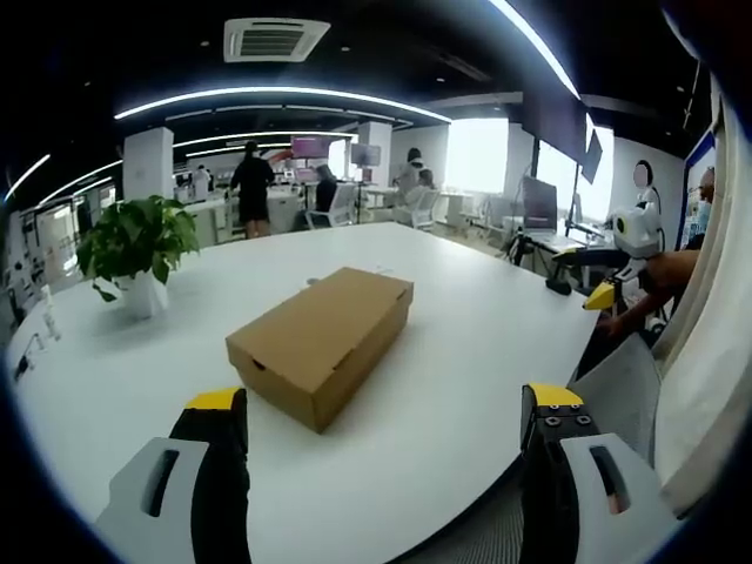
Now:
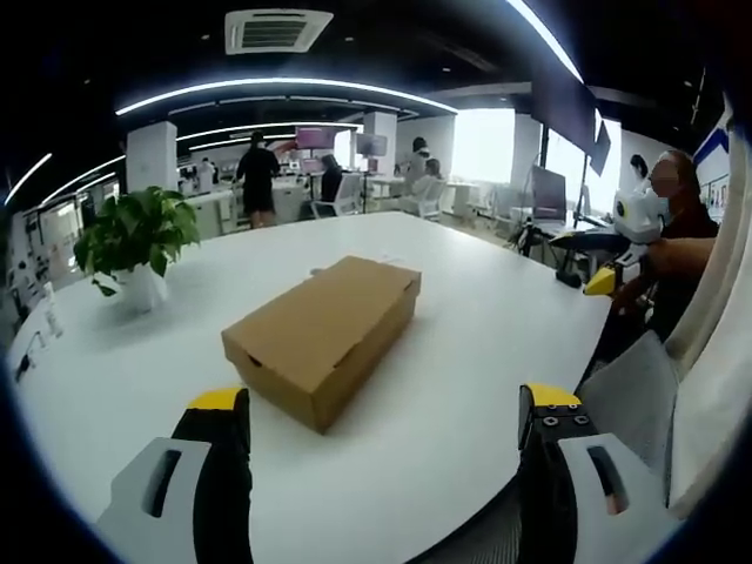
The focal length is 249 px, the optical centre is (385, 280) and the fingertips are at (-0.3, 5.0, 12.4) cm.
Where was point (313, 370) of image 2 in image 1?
[313, 372]
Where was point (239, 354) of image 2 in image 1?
[242, 358]
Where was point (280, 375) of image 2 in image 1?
[282, 377]
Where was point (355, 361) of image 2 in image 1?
[353, 364]
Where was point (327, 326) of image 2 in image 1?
[325, 332]
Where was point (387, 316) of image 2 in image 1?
[381, 323]
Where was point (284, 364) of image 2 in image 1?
[287, 367]
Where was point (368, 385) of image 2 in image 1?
[365, 388]
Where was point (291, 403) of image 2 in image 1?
[291, 404]
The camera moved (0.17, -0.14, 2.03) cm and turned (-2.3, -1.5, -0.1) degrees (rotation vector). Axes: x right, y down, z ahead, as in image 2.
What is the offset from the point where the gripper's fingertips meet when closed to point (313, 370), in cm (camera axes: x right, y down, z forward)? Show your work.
In image 1: (313, 372)
Lens distortion: too large to triangulate
Depth ≈ 22.4 cm
Right of the camera ≈ -7.0 cm
Down from the camera ≈ 8.8 cm
Offset = (right, down, depth) − fingertips = (-7.0, 8.8, 22.4) − (-0.3, 5.0, 12.4) = (-6.7, 3.8, 10.0) cm
Between the fingers? no
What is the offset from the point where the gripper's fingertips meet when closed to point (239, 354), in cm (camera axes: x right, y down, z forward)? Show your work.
In image 1: (242, 358)
Lens distortion: significant, but it mostly cancels in the depth
Without the rotation = (242, 358) rotated by (2.3, 1.5, 0.1) degrees = (252, 346)
Shift in x = 252 − 239 = 13 px
Pixels from centre = 252 − 385 = -133 px
Depth = (focal length × move right − pixels from centre × move ahead) ÷ shift = (249 × 0.17 − (-133) × 2.03) ÷ 13 = (42.33 − (-269.99)) ÷ 13 = 312.32 ÷ 13 = 24.0 cm
Right of the camera ≈ -16.7 cm
Down from the camera ≈ 8.5 cm
Offset = (right, down, depth) − fingertips = (-16.7, 8.5, 24.0) − (-0.3, 5.0, 12.4) = (-16.4, 3.5, 11.6) cm
Between the fingers? no
